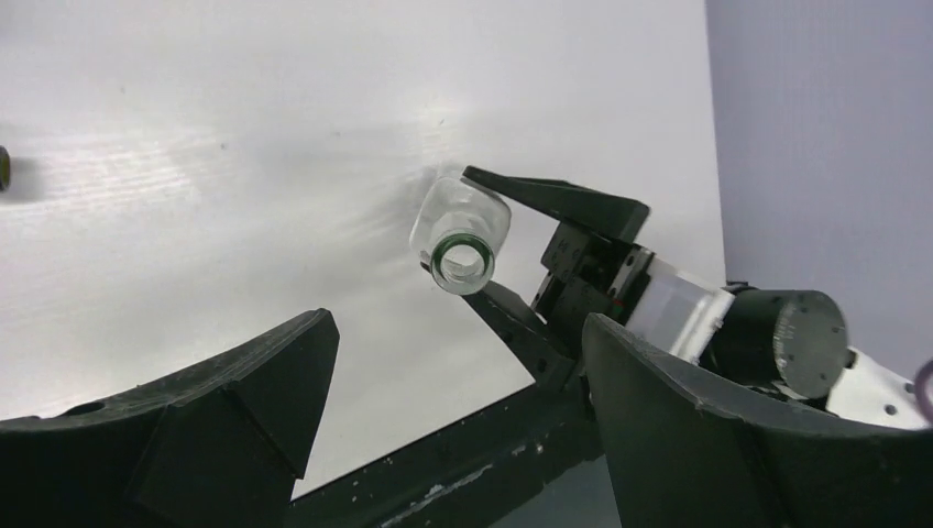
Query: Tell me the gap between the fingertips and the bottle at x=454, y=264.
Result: 79 millimetres.
